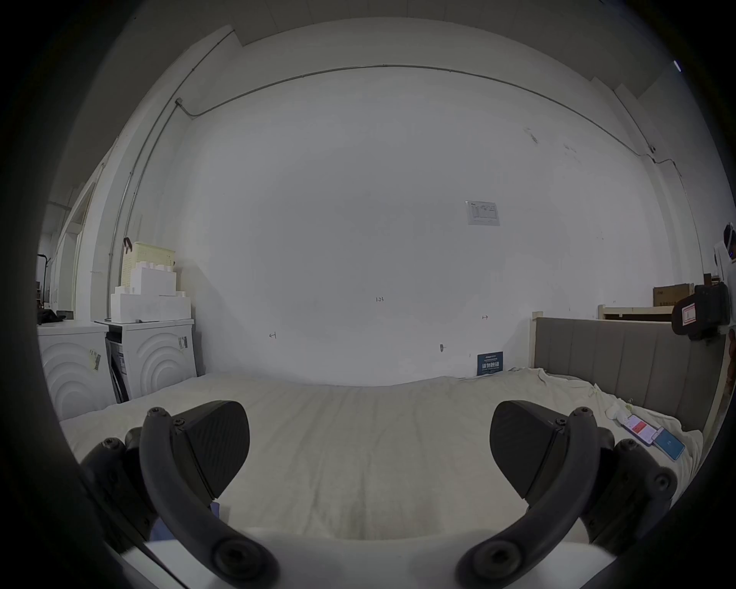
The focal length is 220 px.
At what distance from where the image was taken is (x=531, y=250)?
1.135m

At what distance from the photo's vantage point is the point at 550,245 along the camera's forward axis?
1124 mm

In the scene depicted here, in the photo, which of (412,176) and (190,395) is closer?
(190,395)

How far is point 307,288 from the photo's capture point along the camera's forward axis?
1208mm

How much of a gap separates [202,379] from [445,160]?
2.029 m

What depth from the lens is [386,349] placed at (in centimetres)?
116.0

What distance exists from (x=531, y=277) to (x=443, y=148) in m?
1.039

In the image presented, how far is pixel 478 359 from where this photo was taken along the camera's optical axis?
112.4 centimetres

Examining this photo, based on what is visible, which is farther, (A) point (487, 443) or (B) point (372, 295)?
(B) point (372, 295)

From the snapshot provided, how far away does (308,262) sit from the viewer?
1216 mm

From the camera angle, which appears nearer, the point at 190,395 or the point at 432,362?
the point at 190,395

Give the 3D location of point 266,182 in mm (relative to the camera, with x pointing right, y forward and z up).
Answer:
(-709, 1266, 780)

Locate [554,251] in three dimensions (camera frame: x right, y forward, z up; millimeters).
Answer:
(1280, 1119, 299)

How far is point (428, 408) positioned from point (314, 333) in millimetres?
731

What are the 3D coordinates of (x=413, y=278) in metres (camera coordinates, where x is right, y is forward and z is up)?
(0.246, 1.177, 0.089)

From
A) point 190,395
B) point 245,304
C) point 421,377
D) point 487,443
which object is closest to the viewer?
point 487,443

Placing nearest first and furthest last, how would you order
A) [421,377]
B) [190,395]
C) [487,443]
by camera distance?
[487,443], [190,395], [421,377]

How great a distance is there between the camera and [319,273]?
1.209 meters

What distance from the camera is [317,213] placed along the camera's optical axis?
1229 mm

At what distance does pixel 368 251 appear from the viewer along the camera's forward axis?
120.0cm

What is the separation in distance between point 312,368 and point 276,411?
1.469 ft

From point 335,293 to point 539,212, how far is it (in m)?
1.492

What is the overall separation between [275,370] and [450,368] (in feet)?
3.380
